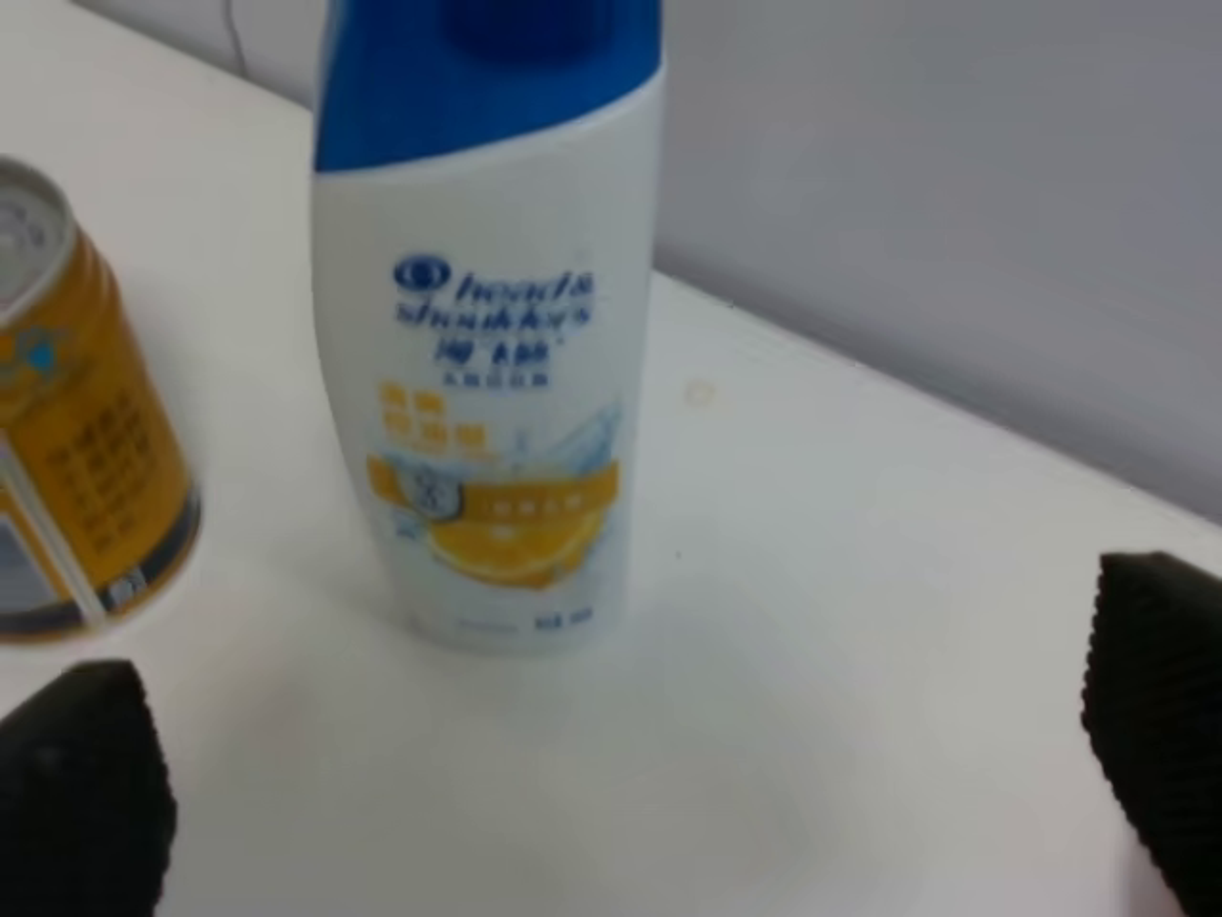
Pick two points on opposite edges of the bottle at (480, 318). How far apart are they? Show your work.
Actual size ≈ 5.7 cm
Edges: (314, 308), (645, 329)
Size in pixels = sqrt((645 - 314)^2 + (329 - 308)^2) = 332 px
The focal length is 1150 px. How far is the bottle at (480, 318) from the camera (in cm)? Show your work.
Depth = focal length * actual size / size in pixels = 1150 * 5.7 / 332 = 19.7 cm
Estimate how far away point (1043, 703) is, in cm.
28.0
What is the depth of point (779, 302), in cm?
36.9
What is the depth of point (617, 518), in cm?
24.5
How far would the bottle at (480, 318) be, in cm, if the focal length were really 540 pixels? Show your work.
Depth = focal length * actual size / size in pixels = 540 * 5.7 / 332 = 9.3 cm
